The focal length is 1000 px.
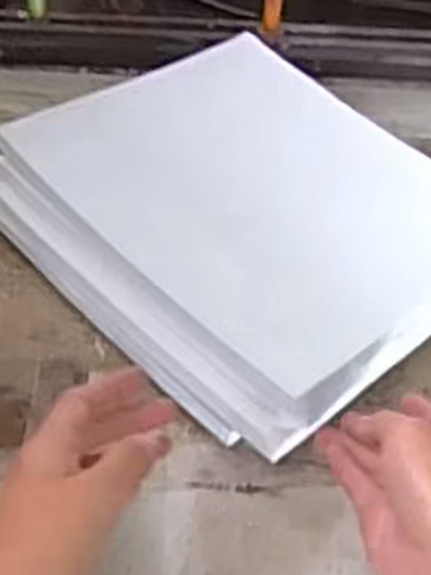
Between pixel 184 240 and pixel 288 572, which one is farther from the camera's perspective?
pixel 184 240

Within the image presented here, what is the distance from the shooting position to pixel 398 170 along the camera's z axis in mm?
651

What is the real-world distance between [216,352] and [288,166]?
0.158 metres

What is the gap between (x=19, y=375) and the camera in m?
0.526

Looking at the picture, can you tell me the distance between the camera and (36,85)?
0.794m

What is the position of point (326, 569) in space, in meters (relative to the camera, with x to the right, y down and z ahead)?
(0.056, 0.142, 0.516)

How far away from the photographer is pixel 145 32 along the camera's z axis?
31.41 inches

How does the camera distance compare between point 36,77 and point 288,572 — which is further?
point 36,77

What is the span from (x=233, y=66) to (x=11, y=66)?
198 millimetres

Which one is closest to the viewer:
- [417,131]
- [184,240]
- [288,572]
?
[288,572]

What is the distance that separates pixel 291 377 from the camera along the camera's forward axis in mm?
541

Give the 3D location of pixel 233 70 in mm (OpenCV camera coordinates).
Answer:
(13, -158, 719)

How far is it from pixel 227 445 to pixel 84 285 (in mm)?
138

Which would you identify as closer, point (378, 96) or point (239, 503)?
point (239, 503)

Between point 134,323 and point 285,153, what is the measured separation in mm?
164

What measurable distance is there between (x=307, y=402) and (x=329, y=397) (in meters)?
0.019

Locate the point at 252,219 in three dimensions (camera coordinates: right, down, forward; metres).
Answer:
(0.023, -0.043, 0.629)

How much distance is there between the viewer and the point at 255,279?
23.46 inches

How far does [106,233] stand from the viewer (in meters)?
0.619

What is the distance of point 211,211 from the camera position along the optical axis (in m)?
0.633

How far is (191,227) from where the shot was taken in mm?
623

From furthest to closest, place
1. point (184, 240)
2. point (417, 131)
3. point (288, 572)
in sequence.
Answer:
point (417, 131) → point (184, 240) → point (288, 572)

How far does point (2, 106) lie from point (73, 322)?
235 millimetres
